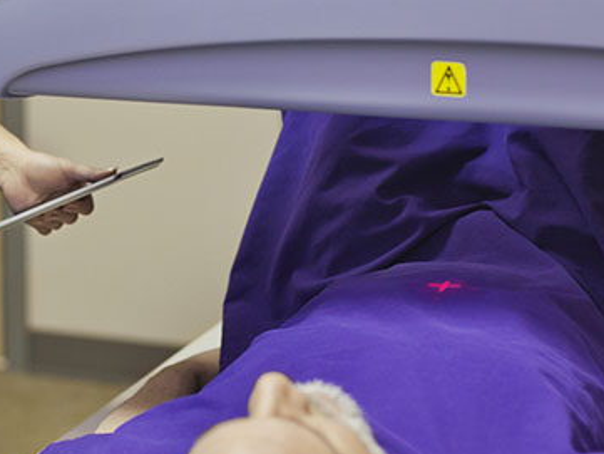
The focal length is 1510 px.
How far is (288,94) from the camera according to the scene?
1160mm

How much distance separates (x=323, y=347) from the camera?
1295 millimetres

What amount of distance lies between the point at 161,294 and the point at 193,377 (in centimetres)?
179

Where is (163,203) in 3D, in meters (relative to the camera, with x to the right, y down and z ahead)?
(-0.30, -0.05, 3.30)

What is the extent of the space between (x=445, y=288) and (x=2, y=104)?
2074 millimetres

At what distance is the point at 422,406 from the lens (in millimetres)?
1206

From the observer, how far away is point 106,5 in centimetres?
115

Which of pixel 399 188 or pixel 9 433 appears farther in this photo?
pixel 9 433

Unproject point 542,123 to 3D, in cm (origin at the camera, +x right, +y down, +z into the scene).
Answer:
(18, -8, 114)

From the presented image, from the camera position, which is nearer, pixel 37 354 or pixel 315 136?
pixel 315 136

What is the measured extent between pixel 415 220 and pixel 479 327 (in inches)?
10.1

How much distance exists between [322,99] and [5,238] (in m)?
2.34

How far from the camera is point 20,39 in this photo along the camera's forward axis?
1.19m

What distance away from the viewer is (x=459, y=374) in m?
1.23

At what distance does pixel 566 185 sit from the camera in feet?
5.09

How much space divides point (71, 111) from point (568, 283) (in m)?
2.02

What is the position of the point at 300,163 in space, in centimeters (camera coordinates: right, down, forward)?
(0, -7, 165)

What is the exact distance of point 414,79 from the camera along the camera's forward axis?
1125 mm

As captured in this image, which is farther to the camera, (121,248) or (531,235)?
(121,248)

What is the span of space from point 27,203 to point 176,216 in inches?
67.9

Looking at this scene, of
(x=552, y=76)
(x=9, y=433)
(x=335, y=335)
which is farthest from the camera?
(x=9, y=433)

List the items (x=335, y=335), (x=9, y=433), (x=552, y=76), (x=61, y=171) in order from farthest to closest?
1. (x=9, y=433)
2. (x=61, y=171)
3. (x=335, y=335)
4. (x=552, y=76)

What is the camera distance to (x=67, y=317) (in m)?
3.44
